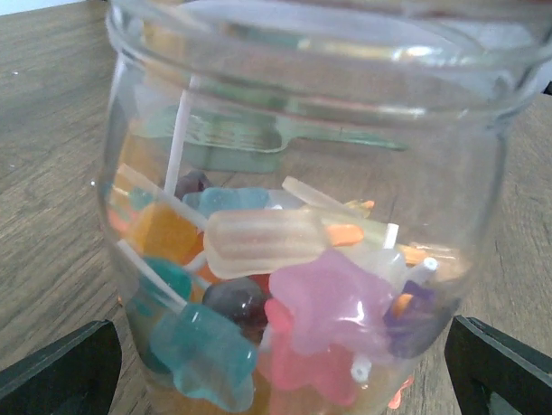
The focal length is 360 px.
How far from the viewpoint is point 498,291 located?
172mm

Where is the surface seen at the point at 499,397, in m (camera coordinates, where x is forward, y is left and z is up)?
(0.077, -0.050, -0.043)

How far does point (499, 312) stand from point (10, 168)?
273 millimetres

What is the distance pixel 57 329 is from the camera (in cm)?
13.2

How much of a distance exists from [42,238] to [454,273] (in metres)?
0.204

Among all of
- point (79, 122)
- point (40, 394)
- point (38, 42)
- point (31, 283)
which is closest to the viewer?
point (40, 394)

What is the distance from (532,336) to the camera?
153mm

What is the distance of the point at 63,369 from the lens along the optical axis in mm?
72

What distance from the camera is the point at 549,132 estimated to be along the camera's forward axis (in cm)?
34.6

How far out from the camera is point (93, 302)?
143 mm

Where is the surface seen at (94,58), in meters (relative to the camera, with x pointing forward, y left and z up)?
(0.366, 0.187, 0.153)

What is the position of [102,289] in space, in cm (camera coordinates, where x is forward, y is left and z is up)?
(14.8, 7.3, -3.5)

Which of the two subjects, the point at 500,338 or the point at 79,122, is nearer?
the point at 500,338

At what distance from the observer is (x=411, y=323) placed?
0.148 metres

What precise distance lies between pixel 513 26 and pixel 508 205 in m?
0.359

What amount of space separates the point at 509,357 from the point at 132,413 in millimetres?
109

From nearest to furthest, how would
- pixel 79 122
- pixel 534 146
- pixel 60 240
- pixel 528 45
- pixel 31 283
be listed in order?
pixel 31 283 < pixel 60 240 < pixel 79 122 < pixel 534 146 < pixel 528 45

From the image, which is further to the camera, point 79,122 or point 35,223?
point 79,122

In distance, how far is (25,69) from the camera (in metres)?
0.324

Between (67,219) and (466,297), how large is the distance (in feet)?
0.659

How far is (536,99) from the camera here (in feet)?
1.393

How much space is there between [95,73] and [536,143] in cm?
41.6

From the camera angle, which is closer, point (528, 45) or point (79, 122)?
point (79, 122)
